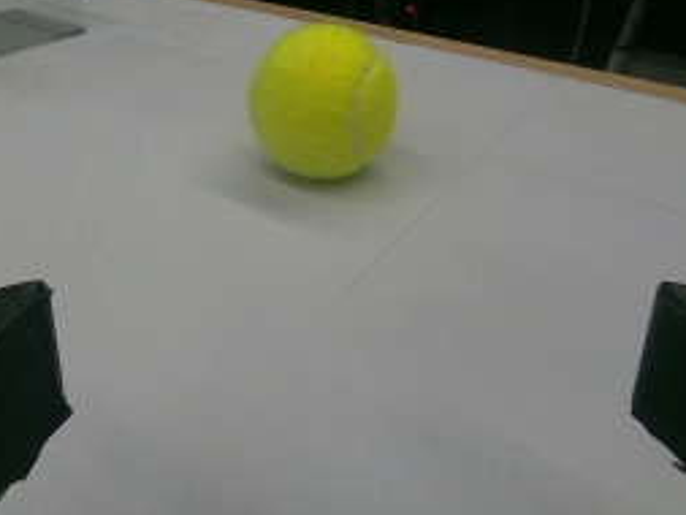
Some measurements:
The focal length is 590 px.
closest between the surface at (543, 302) and the surface at (638, 470): The surface at (638, 470)
front-most of the surface at (397, 14), the surface at (616, 407): The surface at (616, 407)
deeper object, the surface at (123, 201) vs the surface at (513, 326): The surface at (123, 201)
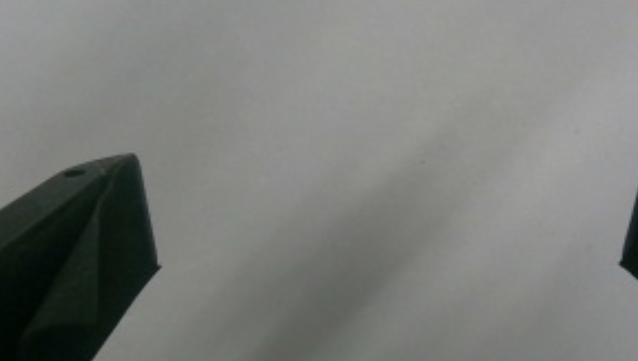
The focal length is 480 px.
closest between the surface at (45, 313) and the surface at (433, 282): The surface at (45, 313)
deeper object, the surface at (1, 182) vs the surface at (111, 238): The surface at (1, 182)
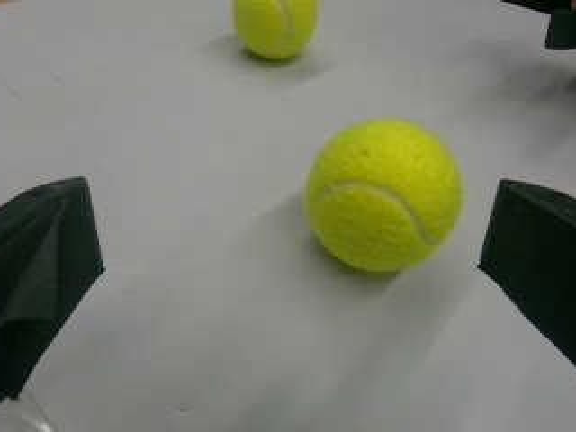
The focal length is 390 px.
closest between the surface at (535, 22) and the surface at (485, 130): The surface at (485, 130)
deeper object, the surface at (207, 35) vs the surface at (371, 285): The surface at (207, 35)
